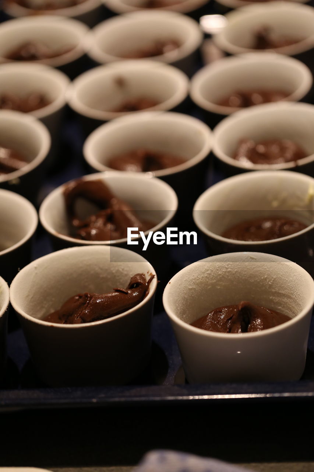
the chocolate mousse swirl near <101, 303> camera distance ... 0.483 meters
range to the cup rim near <80, 325> ... 0.467 meters
point-to-point distance the cup filled with chocolate near <86, 313>–the cup rim near <80, 325> ... 0.015 meters
distance from camera to the cup filled with chocolate near <86, 313> ... 0.481 meters
camera depth of pixel <200, 178> ... 0.621 meters
